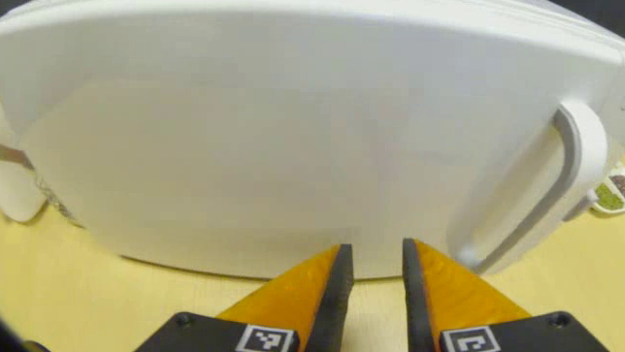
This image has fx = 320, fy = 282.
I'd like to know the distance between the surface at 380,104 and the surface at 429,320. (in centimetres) That's roughly 9.1 centimetres.
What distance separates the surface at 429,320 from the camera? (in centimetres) The surface at 429,320 sits about 8.8 centimetres away.
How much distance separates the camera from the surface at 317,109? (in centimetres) It's roughly 11.5 centimetres from the lens.
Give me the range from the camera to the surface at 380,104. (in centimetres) It's about 11.2 centimetres away.
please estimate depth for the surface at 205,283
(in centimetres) 25.9 centimetres or so.
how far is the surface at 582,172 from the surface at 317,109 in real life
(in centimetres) About 12.3 centimetres.
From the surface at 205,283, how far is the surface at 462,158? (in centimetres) The distance is about 24.5 centimetres.
